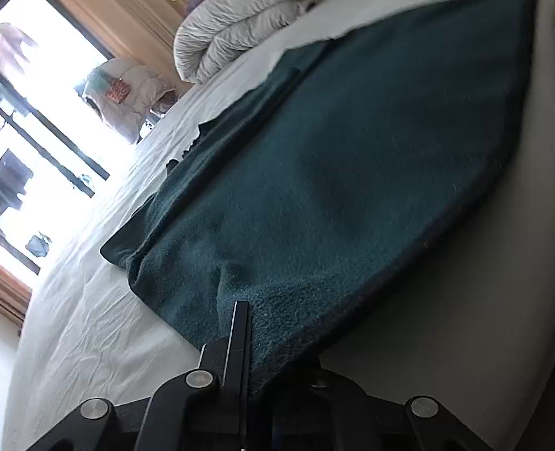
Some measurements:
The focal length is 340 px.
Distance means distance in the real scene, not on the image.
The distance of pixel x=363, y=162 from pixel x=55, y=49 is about 320.5 cm.
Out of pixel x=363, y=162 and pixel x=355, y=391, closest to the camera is pixel x=355, y=391.
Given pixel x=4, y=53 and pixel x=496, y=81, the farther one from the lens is pixel x=4, y=53.
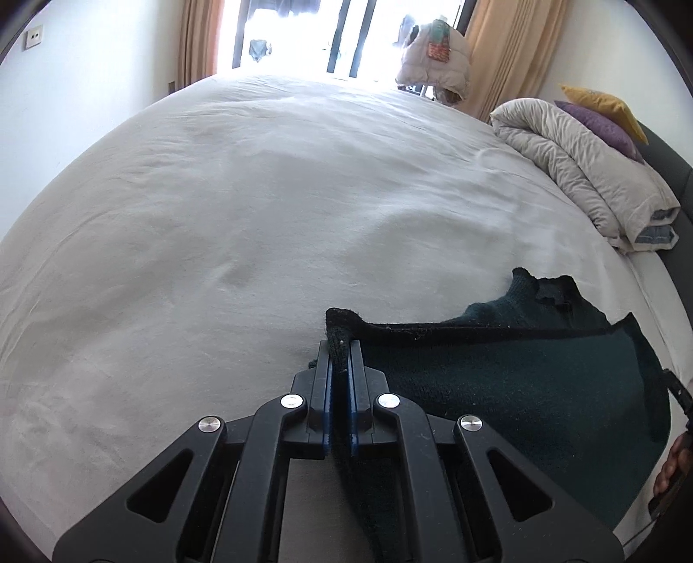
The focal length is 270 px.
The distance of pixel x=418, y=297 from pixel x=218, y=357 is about 13.5 cm.
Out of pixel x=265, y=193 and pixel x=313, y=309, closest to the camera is pixel x=313, y=309.
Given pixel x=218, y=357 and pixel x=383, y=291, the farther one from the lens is pixel x=383, y=291.
